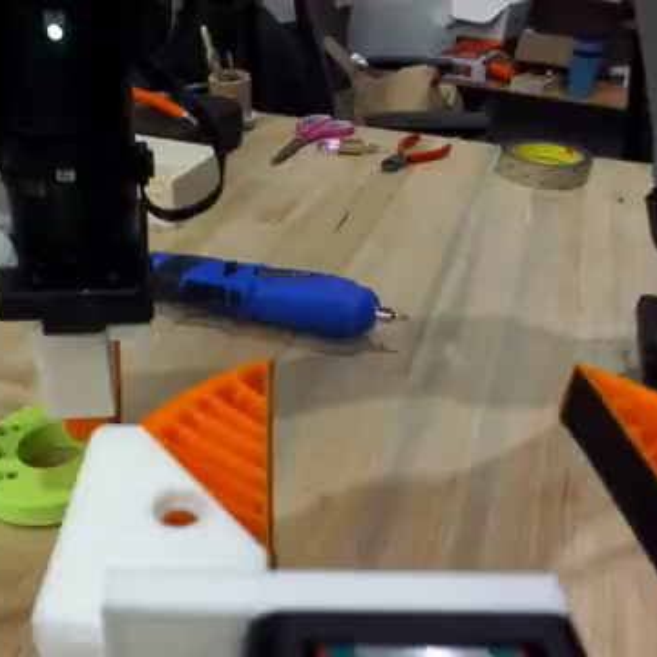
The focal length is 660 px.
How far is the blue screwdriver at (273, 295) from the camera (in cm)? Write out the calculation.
Actual size ≈ 4.3 cm
Edge pixels: (268, 324), (278, 268)
Apparent size = √((278 − 268)² + (324 − 268)²) = 57 px
Depth = focal length × actual size / apparent size = 660 × 4.3 / 57 = 49.8 cm
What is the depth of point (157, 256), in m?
0.543
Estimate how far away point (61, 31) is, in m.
0.236
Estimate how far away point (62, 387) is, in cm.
30.7
